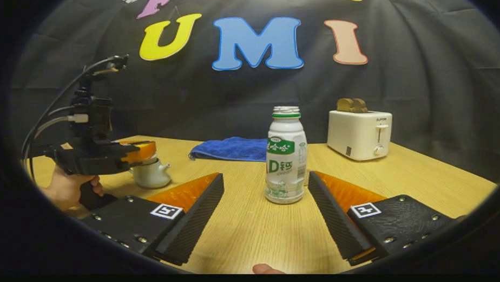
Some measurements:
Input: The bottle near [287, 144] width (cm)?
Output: My estimate is 5.9 centimetres.
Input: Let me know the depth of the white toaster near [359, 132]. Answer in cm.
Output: Estimated at 37.5 centimetres.
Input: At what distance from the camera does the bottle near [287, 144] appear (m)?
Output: About 0.221 metres from the camera.
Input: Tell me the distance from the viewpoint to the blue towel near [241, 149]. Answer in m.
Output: About 0.482 metres from the camera.
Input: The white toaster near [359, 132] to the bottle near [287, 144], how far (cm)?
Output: Looks like 28.4 centimetres.
